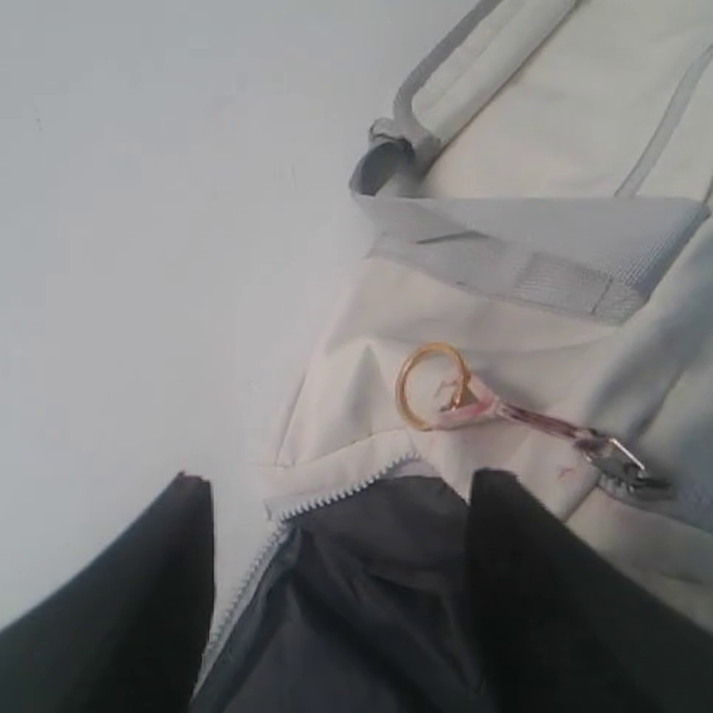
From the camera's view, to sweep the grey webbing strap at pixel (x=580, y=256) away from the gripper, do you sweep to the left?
No
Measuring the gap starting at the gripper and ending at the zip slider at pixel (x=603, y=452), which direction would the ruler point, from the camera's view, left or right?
Right
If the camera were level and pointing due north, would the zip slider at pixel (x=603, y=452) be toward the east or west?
East
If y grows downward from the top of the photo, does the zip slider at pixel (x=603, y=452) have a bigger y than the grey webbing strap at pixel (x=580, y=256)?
Yes
